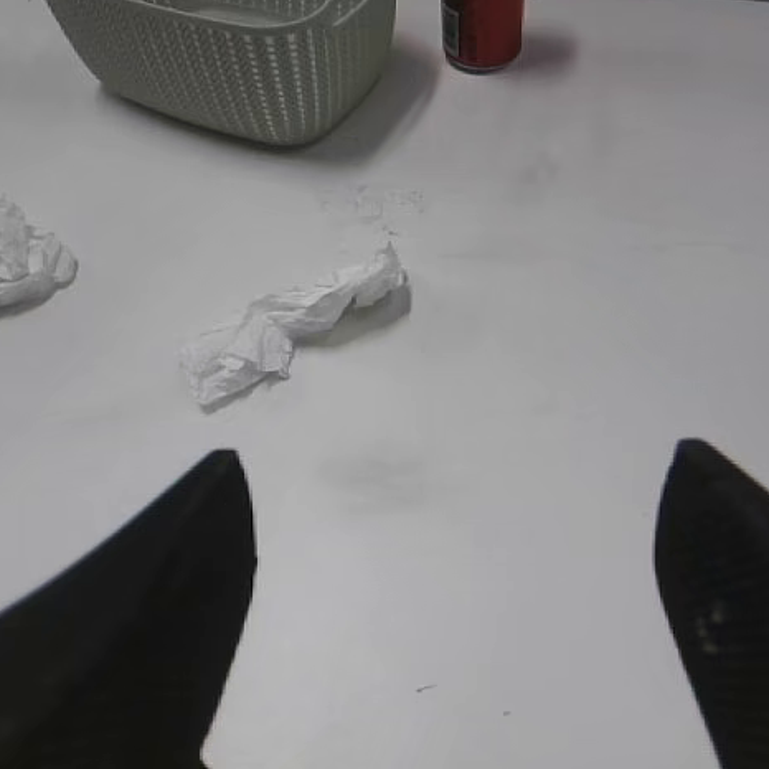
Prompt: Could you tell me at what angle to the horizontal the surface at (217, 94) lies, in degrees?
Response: 88

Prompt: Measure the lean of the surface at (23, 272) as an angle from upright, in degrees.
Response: 67

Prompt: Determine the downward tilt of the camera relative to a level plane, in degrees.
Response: 54

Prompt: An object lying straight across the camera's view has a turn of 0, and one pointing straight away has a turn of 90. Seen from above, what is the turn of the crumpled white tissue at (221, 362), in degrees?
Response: 23

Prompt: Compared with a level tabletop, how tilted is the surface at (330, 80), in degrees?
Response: 78

